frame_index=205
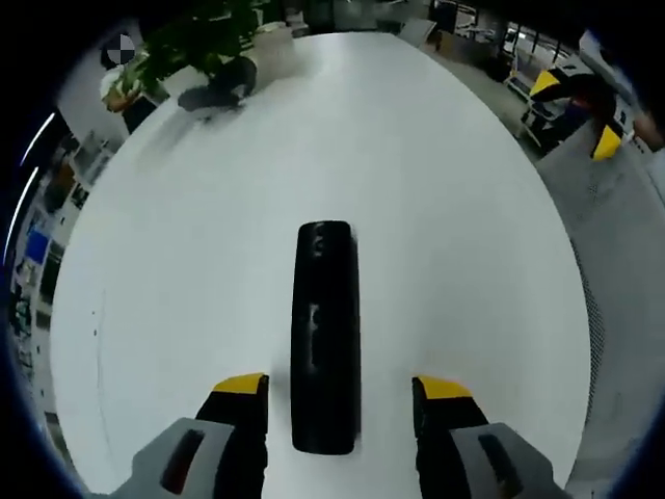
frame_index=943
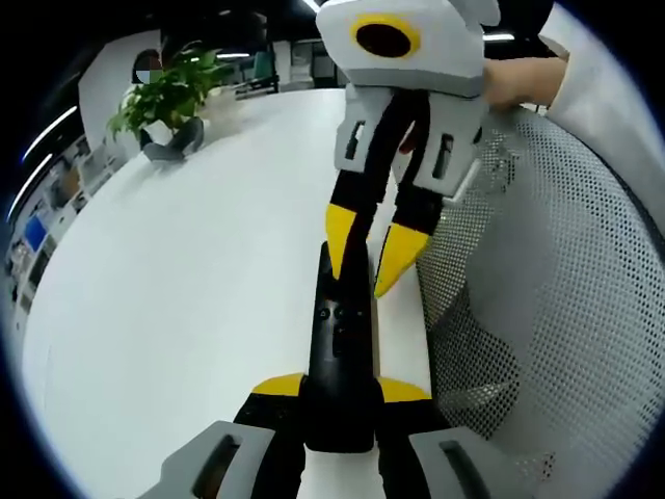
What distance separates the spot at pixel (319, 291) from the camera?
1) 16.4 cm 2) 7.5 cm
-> 1)
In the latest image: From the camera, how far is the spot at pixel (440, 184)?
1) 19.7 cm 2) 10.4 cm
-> 2)
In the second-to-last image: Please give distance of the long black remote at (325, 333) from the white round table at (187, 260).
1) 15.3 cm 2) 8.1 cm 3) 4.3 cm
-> 1)
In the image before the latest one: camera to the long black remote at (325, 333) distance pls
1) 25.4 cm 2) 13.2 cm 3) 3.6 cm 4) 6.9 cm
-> 2)
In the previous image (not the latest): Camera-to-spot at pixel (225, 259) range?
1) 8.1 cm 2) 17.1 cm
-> 2)
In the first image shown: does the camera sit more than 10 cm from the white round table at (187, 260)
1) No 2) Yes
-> 2)
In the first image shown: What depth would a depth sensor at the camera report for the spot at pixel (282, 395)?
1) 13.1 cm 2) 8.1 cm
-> 1)
